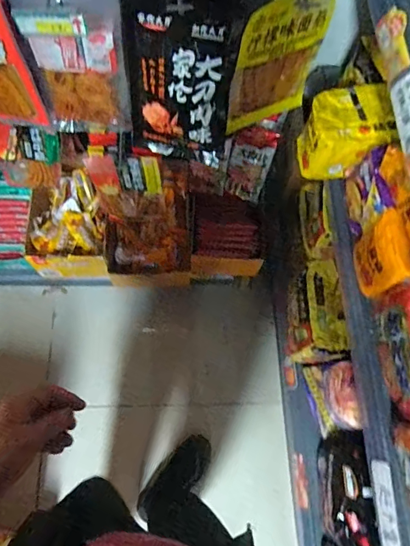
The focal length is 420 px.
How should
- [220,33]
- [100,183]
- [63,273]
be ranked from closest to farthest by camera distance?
[220,33] → [100,183] → [63,273]

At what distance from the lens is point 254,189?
122.6cm

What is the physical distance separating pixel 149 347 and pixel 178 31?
103.6 cm

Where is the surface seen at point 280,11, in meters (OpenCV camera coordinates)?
(0.104, -0.365, 0.587)

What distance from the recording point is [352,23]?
40.97 inches

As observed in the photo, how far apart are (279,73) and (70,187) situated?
747mm

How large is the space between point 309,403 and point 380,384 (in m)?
0.380

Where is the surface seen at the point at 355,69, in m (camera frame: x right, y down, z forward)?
(0.333, -0.453, 0.954)

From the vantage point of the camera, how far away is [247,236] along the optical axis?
1.217 metres

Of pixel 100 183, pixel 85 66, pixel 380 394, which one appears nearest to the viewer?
pixel 85 66

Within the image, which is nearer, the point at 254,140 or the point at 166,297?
the point at 254,140

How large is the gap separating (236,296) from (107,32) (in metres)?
0.968

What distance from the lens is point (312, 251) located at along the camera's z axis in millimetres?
1173

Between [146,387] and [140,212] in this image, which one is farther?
[146,387]

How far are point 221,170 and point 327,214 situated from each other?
0.335 m

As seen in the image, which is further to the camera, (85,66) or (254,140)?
(254,140)

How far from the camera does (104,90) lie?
687mm

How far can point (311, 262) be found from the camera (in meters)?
1.167

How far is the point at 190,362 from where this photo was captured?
142.3 cm

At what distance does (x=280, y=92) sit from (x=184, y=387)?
0.971 metres

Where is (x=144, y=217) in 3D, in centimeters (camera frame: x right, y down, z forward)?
(-16.0, -14.6, 110.1)

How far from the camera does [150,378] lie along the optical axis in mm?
1404

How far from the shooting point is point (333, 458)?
1055 mm
